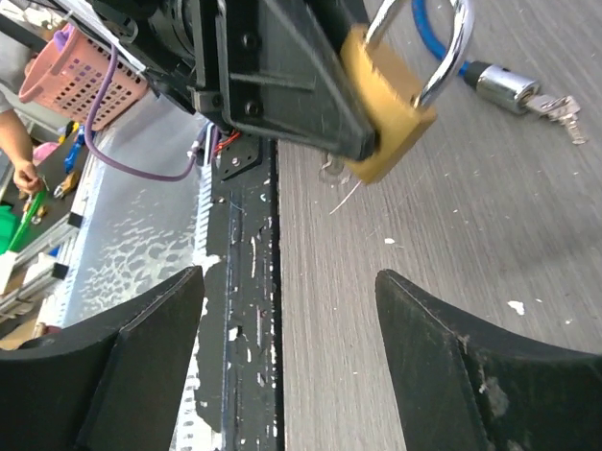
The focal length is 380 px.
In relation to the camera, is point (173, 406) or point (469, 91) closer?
point (173, 406)

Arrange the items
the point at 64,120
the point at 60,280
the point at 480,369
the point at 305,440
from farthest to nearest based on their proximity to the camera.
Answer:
the point at 64,120, the point at 60,280, the point at 305,440, the point at 480,369

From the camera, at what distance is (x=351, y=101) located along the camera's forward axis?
14.0 centimetres

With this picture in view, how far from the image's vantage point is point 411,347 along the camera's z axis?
10.5 centimetres

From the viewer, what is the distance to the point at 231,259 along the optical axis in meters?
0.43

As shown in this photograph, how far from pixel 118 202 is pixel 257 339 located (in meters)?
0.47

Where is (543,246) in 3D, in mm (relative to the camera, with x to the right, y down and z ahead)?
(157, 13, 244)

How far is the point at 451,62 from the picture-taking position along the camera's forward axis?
0.12m

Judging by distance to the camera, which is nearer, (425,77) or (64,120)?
(425,77)

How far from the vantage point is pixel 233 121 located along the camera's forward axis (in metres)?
0.18

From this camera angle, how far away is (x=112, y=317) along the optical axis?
9.2cm

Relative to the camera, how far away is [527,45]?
0.31 metres

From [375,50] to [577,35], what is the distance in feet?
0.82

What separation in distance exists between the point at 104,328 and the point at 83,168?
3.299 ft

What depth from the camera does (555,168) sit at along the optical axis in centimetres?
25.9

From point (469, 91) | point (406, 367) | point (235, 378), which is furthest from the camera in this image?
point (235, 378)

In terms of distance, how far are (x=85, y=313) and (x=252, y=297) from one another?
364 millimetres

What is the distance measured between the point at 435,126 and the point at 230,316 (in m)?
0.27

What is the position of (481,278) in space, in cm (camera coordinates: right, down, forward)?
(12.4, 3.7, 25.9)

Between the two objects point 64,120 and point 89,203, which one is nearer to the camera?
point 89,203

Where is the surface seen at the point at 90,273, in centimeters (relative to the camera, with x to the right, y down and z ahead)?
(-36.2, 8.4, 63.8)

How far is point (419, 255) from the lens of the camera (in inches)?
11.57

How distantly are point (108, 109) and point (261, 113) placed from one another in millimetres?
841
